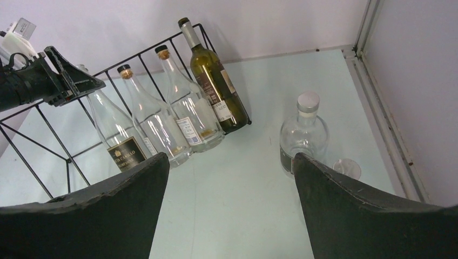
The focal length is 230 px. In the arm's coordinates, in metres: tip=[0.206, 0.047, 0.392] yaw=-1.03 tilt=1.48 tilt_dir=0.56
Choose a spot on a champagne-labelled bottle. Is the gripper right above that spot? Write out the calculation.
Champagne-labelled bottle: pixel (197, 123)
Where the gripper would land: (268, 244)
Error right in the picture ~ -0.132 m
Error up in the picture ~ 0.238 m
Picture right, in the arm's axes = (cos(yaw), sin(yaw)) = (cos(-1.03), sin(-1.03)) = (0.515, -0.857)
Picture up, in the arm's axes = (-sin(yaw), cos(yaw)) = (0.857, 0.515)
Move = error right * picture right + error up * picture up = -0.132 * (0.515, -0.857) + 0.238 * (0.857, 0.515) = (0.136, 0.236) m
Goal = tip + move = (0.206, 0.047) + (0.136, 0.236) = (0.342, 0.283) m
Length of the move = sqrt(0.136**2 + 0.236**2) = 0.272 m
Lined up (within 0.02 m)? 0.272 >= 0.02, so no
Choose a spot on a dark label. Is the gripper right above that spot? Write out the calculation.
Dark label: pixel (128, 156)
Where the gripper would land: (268, 244)
Error right in the picture ~ -0.289 m
Error up in the picture ~ 0.171 m
Picture right, in the arm's axes = (cos(yaw), sin(yaw)) = (cos(-1.03), sin(-1.03)) = (0.515, -0.857)
Picture up, in the arm's axes = (-sin(yaw), cos(yaw)) = (0.857, 0.515)
Move = error right * picture right + error up * picture up = -0.289 * (0.515, -0.857) + 0.171 * (0.857, 0.515) = (-0.002, 0.336) m
Goal = tip + move = (0.206, 0.047) + (-0.002, 0.336) = (0.204, 0.383) m
Length of the move = sqrt((-0.002)**2 + 0.336**2) = 0.336 m
Lined up (within 0.02 m)? 0.336 >= 0.02, so no
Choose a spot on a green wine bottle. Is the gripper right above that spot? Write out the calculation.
Green wine bottle: pixel (209, 71)
Where the gripper would land: (268, 244)
Error right in the picture ~ -0.098 m
Error up in the picture ~ 0.350 m
Picture right, in the arm's axes = (cos(yaw), sin(yaw)) = (cos(-1.03), sin(-1.03)) = (0.515, -0.857)
Picture up, in the arm's axes = (-sin(yaw), cos(yaw)) = (0.857, 0.515)
Move = error right * picture right + error up * picture up = -0.098 * (0.515, -0.857) + 0.350 * (0.857, 0.515) = (0.249, 0.264) m
Goal = tip + move = (0.206, 0.047) + (0.249, 0.264) = (0.455, 0.311) m
Length of the move = sqrt(0.249**2 + 0.264**2) = 0.363 m
Lined up (within 0.02 m)? 0.363 >= 0.02, so no
